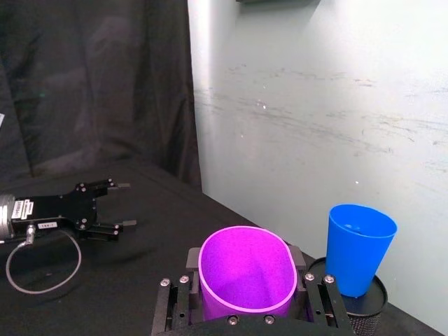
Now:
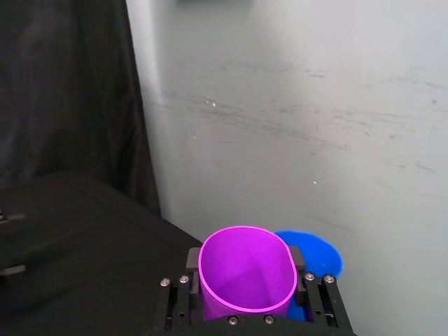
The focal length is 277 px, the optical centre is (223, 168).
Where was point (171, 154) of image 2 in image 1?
[217, 151]
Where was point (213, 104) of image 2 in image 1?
[264, 107]
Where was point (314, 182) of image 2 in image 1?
[356, 181]
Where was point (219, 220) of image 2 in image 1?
[259, 214]
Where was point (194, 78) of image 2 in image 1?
[247, 83]
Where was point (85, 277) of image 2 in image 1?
[163, 242]
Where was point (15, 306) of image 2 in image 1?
[115, 257]
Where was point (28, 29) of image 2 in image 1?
[114, 36]
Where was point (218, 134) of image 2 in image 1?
[265, 134]
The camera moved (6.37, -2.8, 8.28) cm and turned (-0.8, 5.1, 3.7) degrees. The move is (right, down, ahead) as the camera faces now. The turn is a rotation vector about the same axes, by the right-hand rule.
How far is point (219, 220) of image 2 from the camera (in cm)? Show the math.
Same point in image 1: (259, 214)
Lens distortion: small
Without the rotation = (259, 214) rotated by (0.8, -5.1, -3.7) degrees = (237, 208)
Disparity in x = 237 − 219 = 18 px
Pixels from centre = 237 − 223 = 14 px
Depth = (focal length × move right − pixels from centre × move ahead) / disparity = (277 × 6.37 − 14 × 8.28) / 18 = (1764.49 − 115.92) / 18 = 1648.57 / 18 = 91.6 cm
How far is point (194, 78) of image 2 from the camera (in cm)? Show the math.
Same point in image 1: (247, 83)
Lens distortion: small
Without the rotation = (247, 83) rotated by (0.8, -5.1, -3.7) degrees = (217, 78)
Disparity in x = 217 − 194 = 23 px
Pixels from centre = 217 − 223 = -6 px
Depth = (focal length × move right − pixels from centre × move ahead) / disparity = (277 × 6.37 − (-6) × 8.28) / 23 = (1764.49 − (-49.68)) / 23 = 1814.17 / 23 = 78.9 cm
